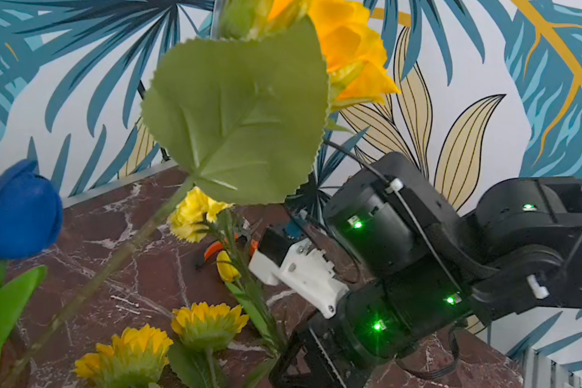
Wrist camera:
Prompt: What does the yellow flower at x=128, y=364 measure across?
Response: 5.5 cm

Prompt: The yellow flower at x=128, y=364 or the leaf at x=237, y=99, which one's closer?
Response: The leaf

